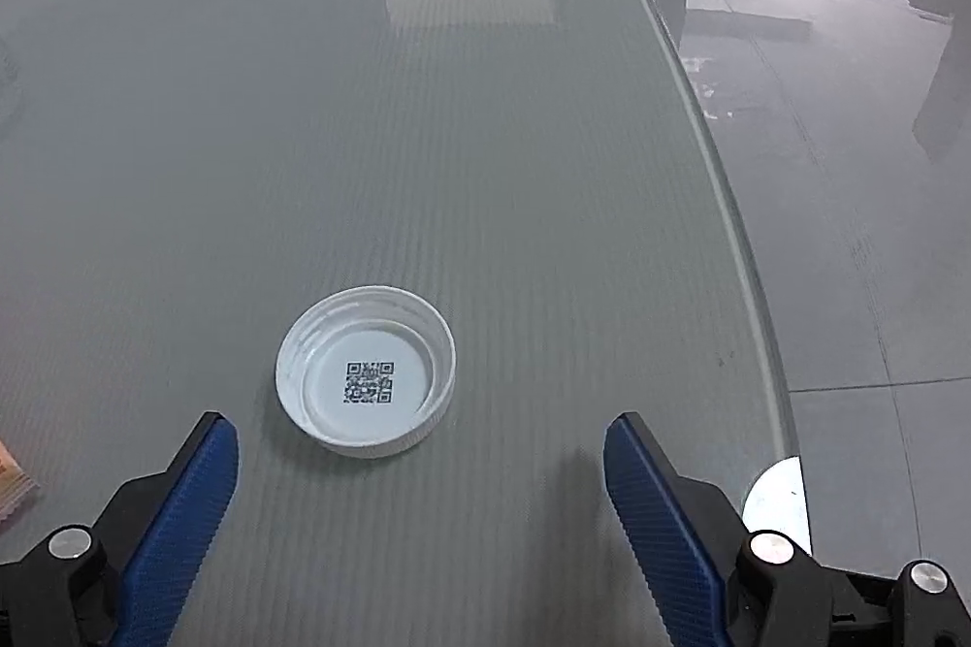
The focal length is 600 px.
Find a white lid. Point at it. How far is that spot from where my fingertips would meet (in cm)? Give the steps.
Where the fingertips would meet: at (422, 448), depth ~ 12.9 cm
White lid: at (364, 368), depth ~ 13.4 cm
Forward = object depth - fingertip depth = 13.4 - 12.9 = 0.5 cm
Right of the fingertips ~ -1.3 cm
Down from the fingertips ~ -1.7 cm
Straight-line distance = sqrt(forward**2 + right**2 + down**2) = sqrt(0.5**2 + (-1.3)**2 + (-1.7)**2) = 2.2 cm
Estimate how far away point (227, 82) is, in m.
0.228
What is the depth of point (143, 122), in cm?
22.2
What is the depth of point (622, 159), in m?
0.173
